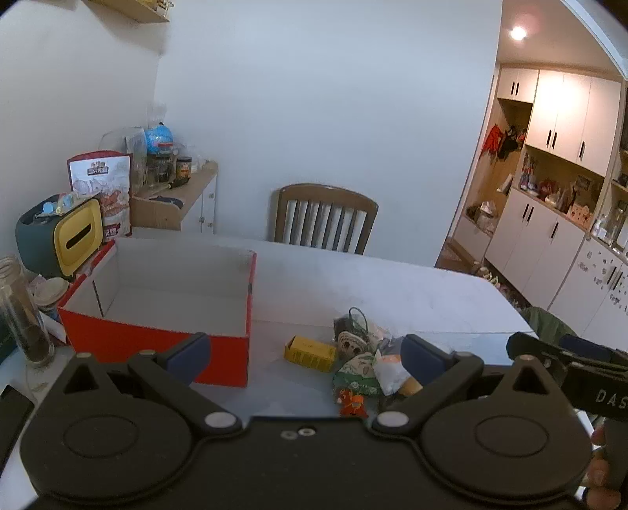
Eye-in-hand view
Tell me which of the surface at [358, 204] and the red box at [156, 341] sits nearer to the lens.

the red box at [156, 341]

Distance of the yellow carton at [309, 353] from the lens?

16.8 inches

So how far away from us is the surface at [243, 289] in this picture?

20.9 inches

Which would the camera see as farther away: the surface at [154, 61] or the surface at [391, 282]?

the surface at [154, 61]

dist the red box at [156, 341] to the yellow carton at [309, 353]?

8.7 inches

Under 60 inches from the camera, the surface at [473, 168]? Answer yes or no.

no

